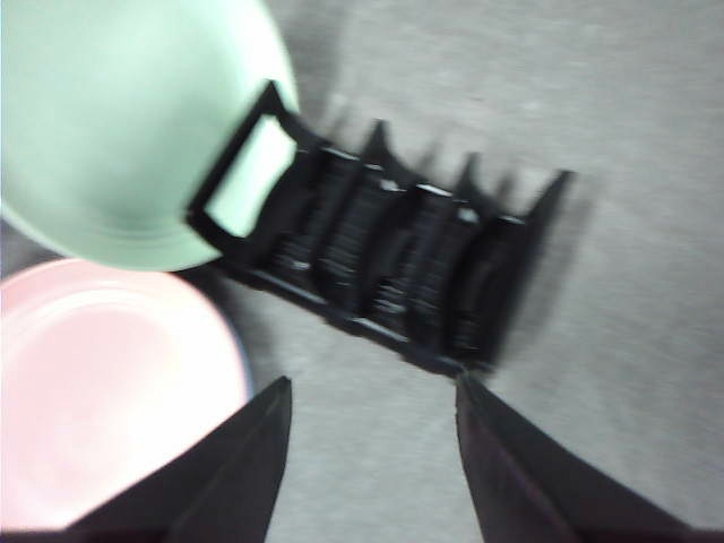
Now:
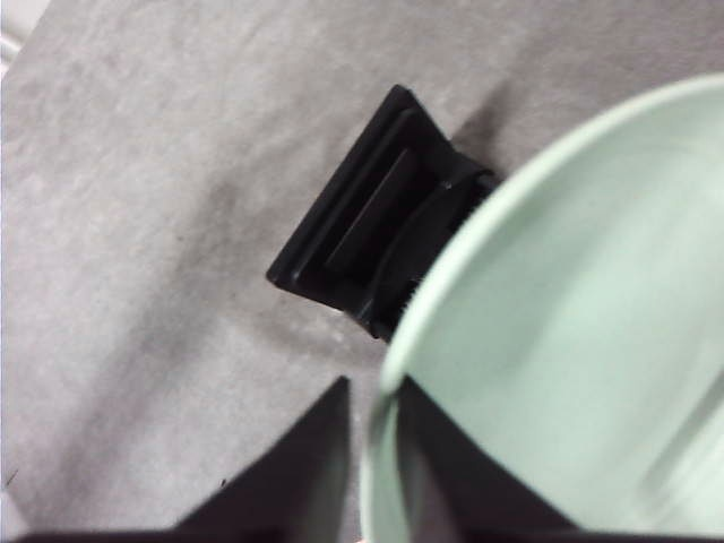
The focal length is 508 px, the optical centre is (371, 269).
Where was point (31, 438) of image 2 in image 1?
out of view
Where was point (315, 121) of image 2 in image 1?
out of view
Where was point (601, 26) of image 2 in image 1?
out of view
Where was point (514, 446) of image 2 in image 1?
[65, 121]
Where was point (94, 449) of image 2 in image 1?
out of view
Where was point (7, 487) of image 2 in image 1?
out of view
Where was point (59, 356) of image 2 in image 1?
out of view
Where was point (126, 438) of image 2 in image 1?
out of view
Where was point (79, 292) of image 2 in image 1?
out of view
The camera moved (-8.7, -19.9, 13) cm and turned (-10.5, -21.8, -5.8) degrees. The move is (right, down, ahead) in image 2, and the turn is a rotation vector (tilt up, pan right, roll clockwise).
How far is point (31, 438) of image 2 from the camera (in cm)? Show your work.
Same point in image 1: out of view, so can't triangulate
Depth ~ 41.3 cm
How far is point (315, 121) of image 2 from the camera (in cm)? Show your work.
Same point in image 1: out of view, so can't triangulate
Depth ~ 36.1 cm
